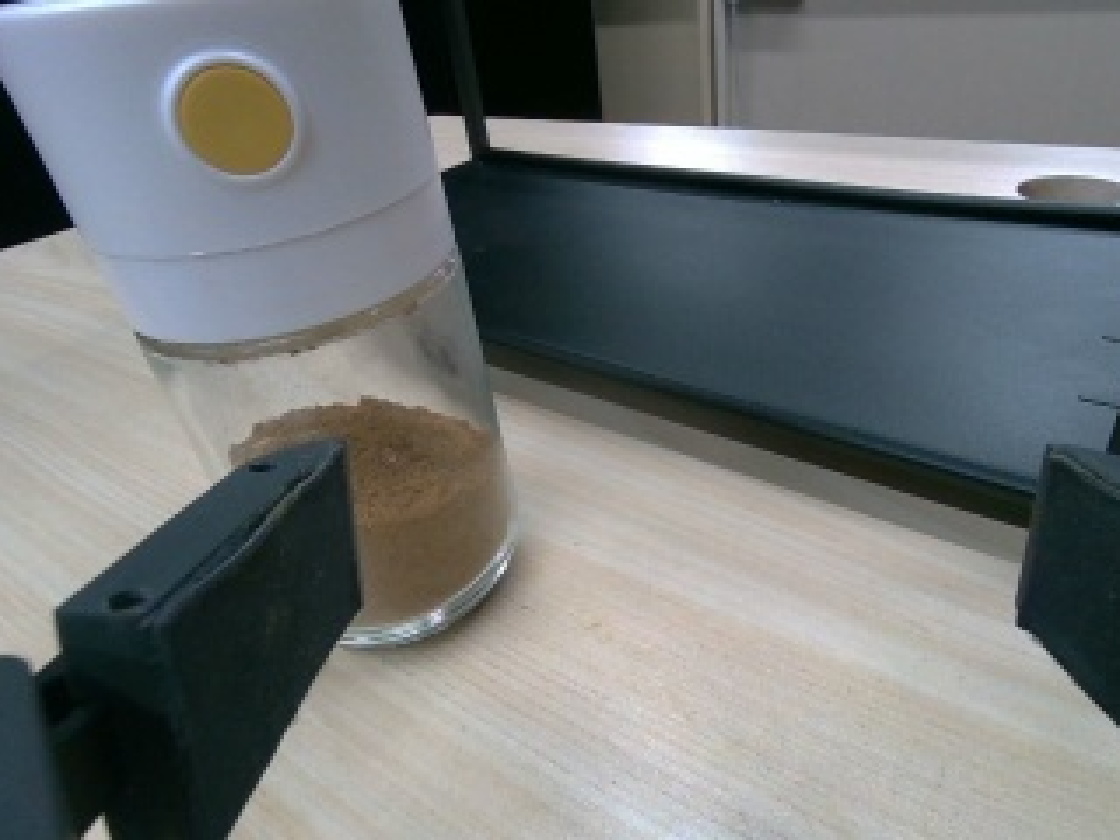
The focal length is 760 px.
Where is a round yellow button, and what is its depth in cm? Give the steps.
Location: (232, 113)
Edges: (234, 64), (234, 173)
Size in pixels = 173 - 64 = 109 px
Actual size ≈ 1.5 cm
Distance from the camera = focal length × actual size / size in pixels = 760 × 1.5 / 109 = 10.5 cm
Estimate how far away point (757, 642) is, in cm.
16.8
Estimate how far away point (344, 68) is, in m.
0.119
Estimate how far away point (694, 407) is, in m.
0.227
